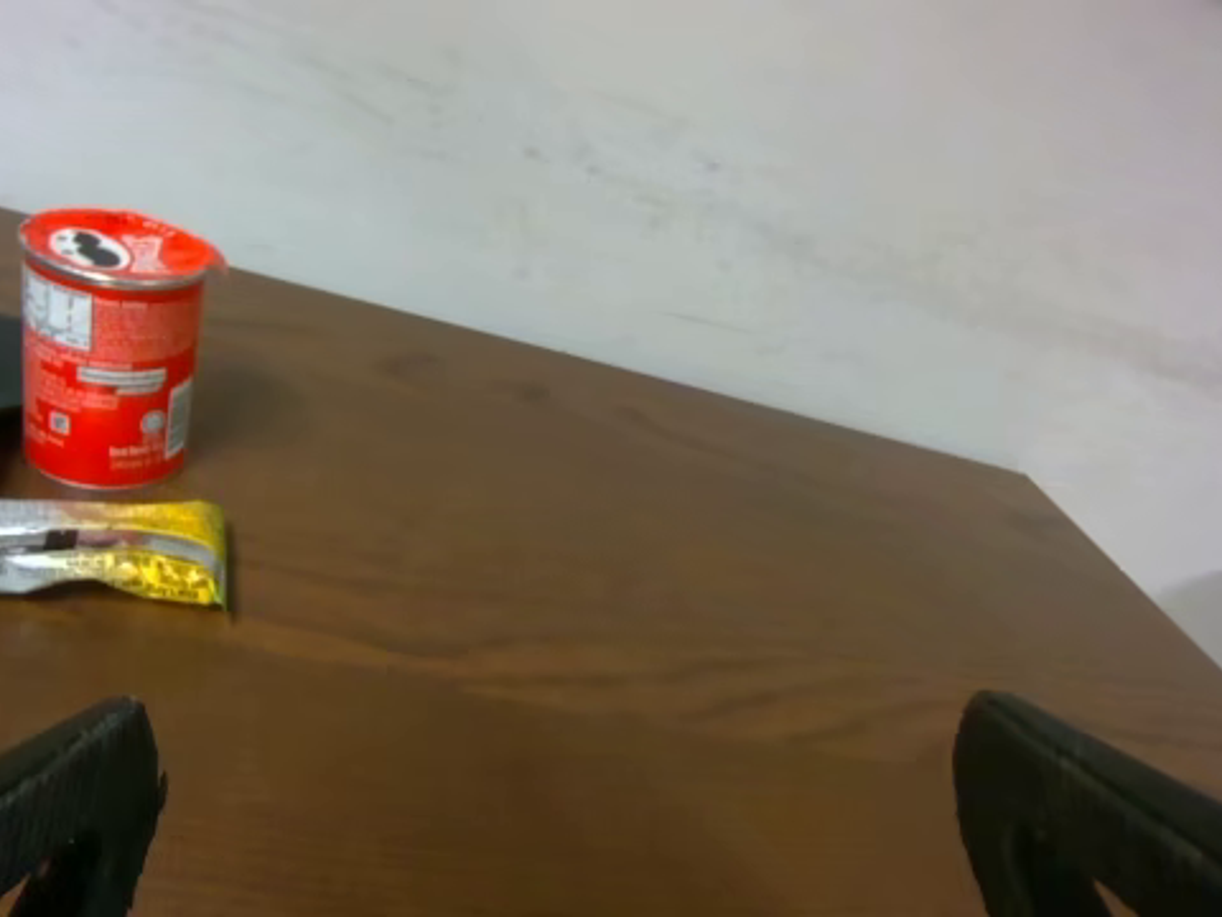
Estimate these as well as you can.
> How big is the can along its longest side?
0.117 m.
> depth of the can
0.319 m.
